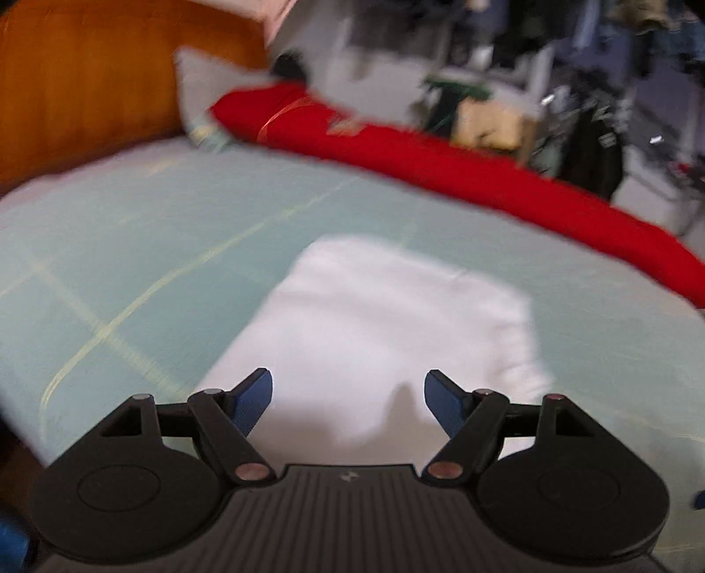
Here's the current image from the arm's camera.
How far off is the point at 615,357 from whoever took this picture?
12.9 inches.
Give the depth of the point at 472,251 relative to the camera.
19.7 inches.
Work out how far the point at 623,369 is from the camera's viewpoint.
12.1 inches.
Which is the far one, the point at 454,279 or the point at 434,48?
The point at 434,48.
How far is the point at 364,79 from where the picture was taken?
93.0 inches.
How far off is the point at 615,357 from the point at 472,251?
11.1 inches.
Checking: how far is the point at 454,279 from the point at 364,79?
107.2 inches.
